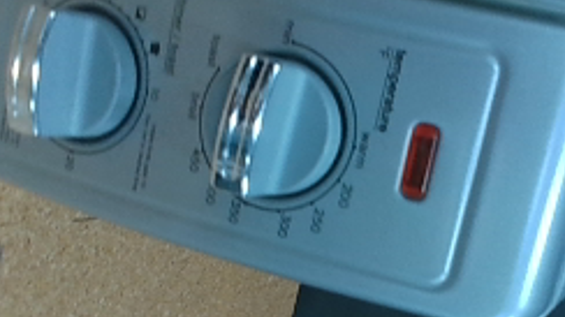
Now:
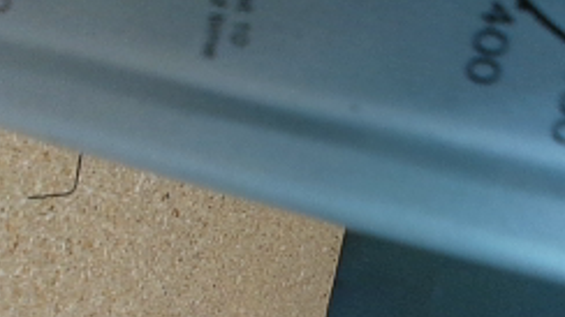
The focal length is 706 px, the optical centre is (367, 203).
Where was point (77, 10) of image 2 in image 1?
[94, 172]
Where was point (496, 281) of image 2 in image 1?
hidden
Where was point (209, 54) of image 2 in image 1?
[134, 189]
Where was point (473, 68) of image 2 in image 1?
[208, 199]
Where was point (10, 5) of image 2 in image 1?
[73, 168]
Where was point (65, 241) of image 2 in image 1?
[94, 248]
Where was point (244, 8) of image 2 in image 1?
[144, 176]
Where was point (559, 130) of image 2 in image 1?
[231, 219]
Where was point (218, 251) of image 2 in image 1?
[201, 257]
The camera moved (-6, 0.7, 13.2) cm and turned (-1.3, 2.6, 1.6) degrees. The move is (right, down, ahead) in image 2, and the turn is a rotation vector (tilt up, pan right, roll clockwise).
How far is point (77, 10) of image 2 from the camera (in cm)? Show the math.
In image 1: (94, 172)
Lens distortion: small
With the camera's turn undone = (94, 172) rotated by (1.3, -2.6, -1.6) degrees = (55, 163)
Parallax in y = 163 - 10 = 153 px
Pixels from centre = 163 - 203 = -40 px
Depth = (focal length * move down - pixels from centre * move ahead) / parallax = (706 * 0.7 - (-40) * 13.2) / 153 = (494.2 - (-528)) / 153 = 1022.2 / 153 = 6.7 cm
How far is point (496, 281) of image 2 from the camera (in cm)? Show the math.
In image 1: hidden, so can't triangulate
Estimated depth ~ 41.1 cm
